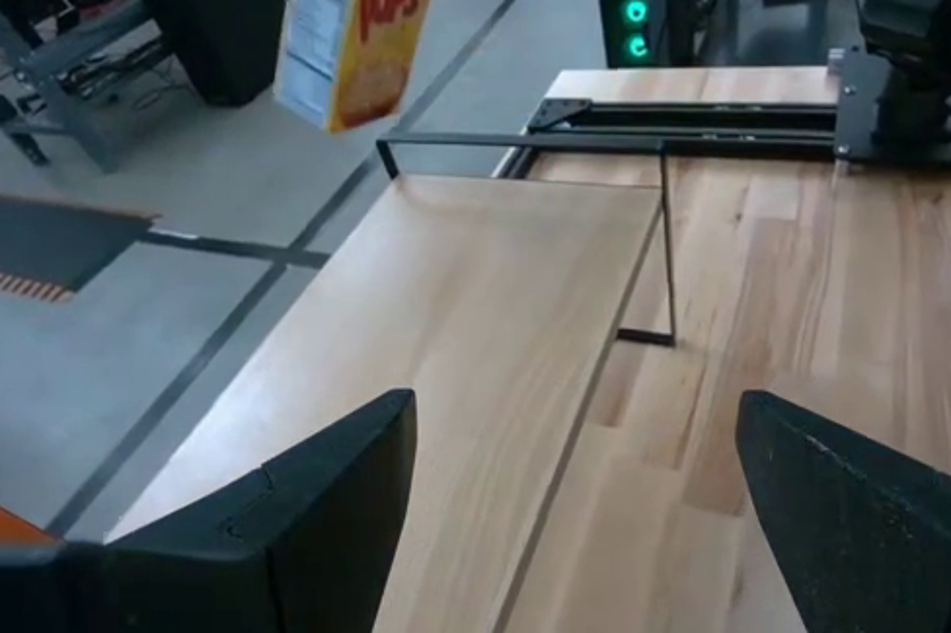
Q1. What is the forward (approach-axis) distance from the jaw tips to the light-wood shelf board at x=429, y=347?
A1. Around 21.2 centimetres to go.

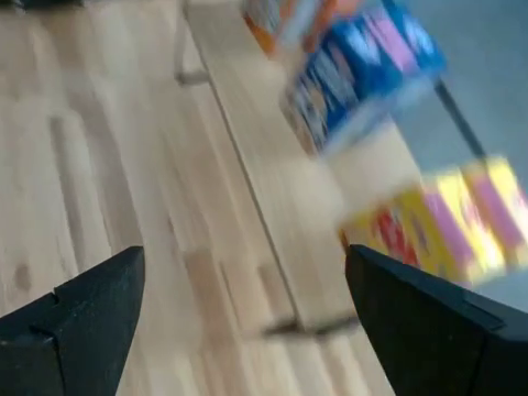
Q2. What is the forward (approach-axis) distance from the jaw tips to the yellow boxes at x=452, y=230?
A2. Around 11.8 centimetres to go.

